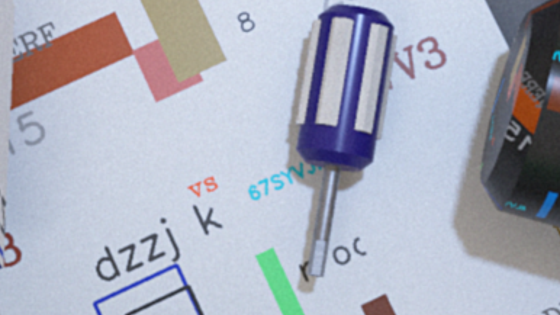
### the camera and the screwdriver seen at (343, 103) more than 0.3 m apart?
Yes.

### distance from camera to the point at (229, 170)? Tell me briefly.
Maybe 0.465 m.

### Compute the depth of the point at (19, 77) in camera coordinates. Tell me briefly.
Its depth is about 0.464 m.

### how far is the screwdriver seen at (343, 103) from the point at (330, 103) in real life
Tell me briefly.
0.004 m

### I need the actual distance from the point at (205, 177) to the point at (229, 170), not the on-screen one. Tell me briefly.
Looks like 0.007 m.

